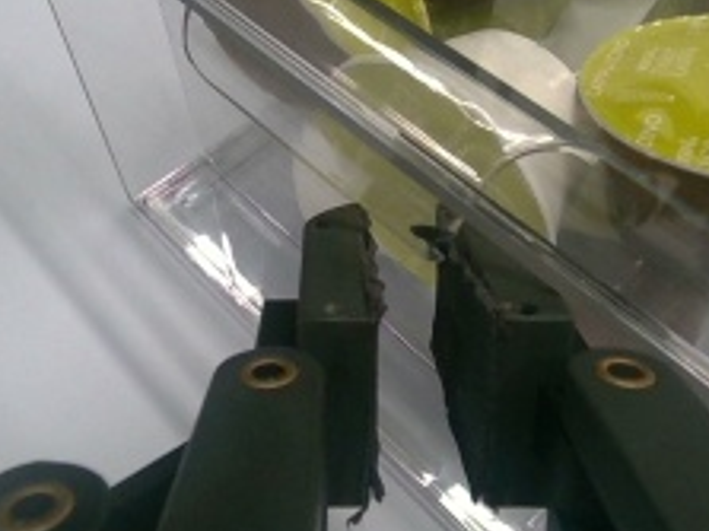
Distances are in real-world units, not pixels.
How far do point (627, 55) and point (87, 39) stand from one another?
0.395ft

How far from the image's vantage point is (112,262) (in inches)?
7.84

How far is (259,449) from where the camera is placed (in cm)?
6.1

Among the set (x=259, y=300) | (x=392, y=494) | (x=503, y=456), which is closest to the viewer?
(x=503, y=456)

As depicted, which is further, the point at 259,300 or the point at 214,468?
the point at 259,300

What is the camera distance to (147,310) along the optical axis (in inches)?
7.53

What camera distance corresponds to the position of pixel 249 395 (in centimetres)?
6.8

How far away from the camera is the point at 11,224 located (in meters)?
0.205

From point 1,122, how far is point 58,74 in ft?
0.087

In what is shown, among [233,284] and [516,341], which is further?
[233,284]

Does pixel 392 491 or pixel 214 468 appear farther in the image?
pixel 392 491

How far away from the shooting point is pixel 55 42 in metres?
0.247

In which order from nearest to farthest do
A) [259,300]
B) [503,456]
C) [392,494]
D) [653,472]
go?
[653,472] < [503,456] < [392,494] < [259,300]

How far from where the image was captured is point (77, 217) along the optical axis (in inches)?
8.13

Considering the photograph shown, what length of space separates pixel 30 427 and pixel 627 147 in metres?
0.152

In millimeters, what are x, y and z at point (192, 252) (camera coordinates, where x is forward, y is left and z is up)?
(201, 47, 4)

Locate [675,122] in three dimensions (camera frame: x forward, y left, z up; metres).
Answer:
(0.107, -0.050, 0.022)

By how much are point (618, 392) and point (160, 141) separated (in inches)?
7.28

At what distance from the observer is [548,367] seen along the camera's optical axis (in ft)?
0.249

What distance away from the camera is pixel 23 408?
17.6 centimetres

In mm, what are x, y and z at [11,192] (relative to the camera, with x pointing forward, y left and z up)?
(211, 107, 23)

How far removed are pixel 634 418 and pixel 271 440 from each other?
0.033m

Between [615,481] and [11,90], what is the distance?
238mm
